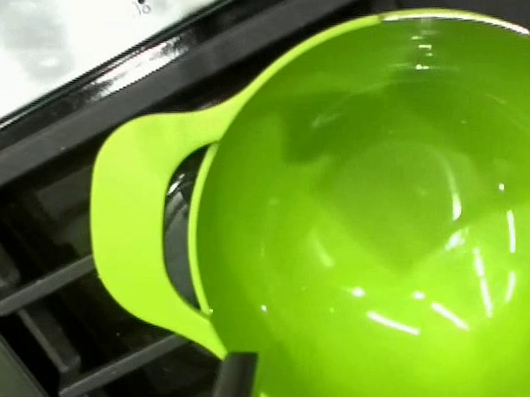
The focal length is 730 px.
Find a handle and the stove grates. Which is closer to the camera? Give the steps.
Handle: at (127, 219), depth ≈ 29.4 cm
Stove grates: at (120, 364), depth ≈ 42.1 cm
Depths: 29.4 < 42.1
Answer: handle
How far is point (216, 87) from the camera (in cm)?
37.5
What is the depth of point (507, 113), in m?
0.319
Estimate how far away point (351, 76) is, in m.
0.306
